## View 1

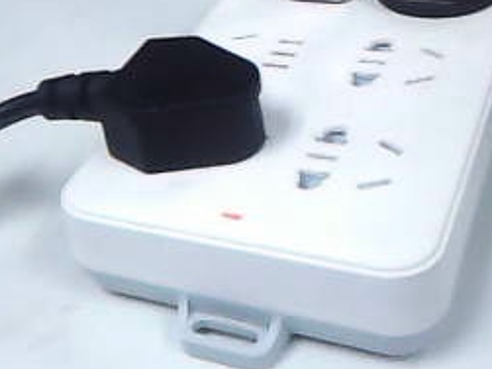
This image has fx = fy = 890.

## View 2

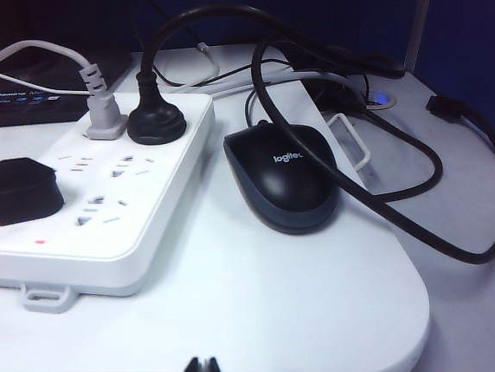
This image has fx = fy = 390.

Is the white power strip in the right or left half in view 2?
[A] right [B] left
[B]
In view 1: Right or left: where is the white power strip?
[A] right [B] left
[A]
